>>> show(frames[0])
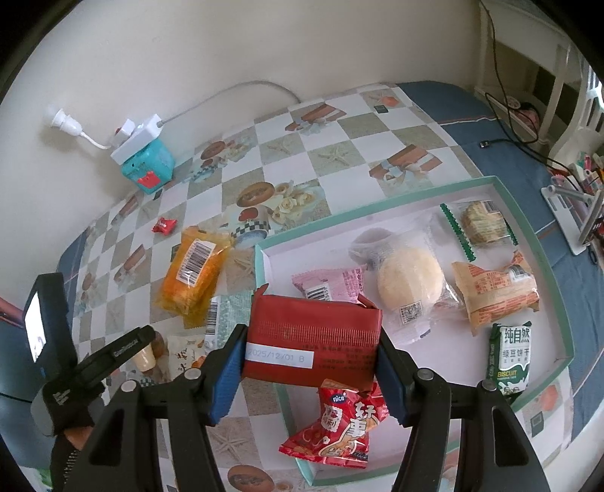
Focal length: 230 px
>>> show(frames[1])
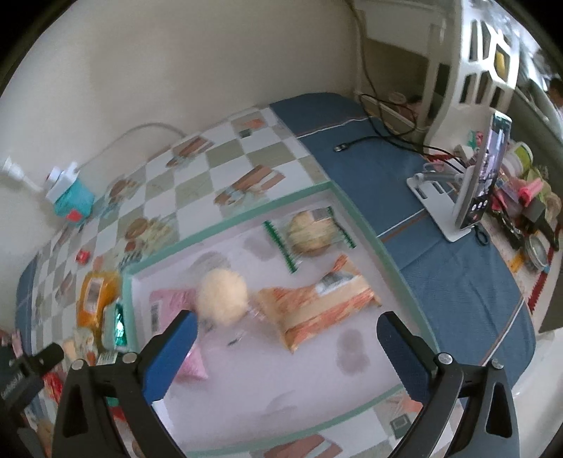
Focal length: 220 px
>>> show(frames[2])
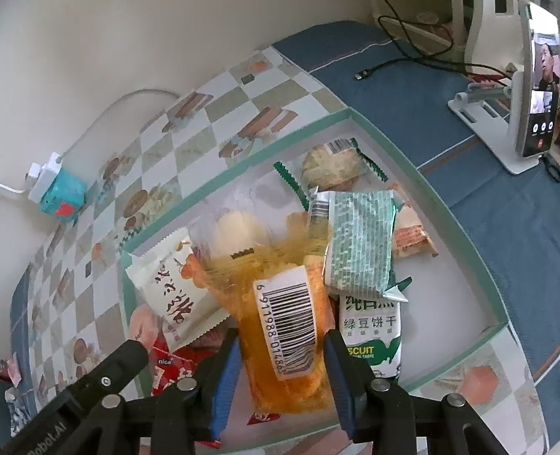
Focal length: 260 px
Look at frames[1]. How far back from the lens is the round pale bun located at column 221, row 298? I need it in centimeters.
~18.1 centimeters
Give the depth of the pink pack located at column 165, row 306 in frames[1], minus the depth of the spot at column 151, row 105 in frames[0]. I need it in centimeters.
-8.1 centimeters
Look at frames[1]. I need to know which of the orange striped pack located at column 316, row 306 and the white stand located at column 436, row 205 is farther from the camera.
The white stand
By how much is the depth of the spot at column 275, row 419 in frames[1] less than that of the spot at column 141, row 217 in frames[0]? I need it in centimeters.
18.9 centimeters
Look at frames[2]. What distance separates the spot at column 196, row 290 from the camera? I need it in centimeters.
~17.4 centimeters
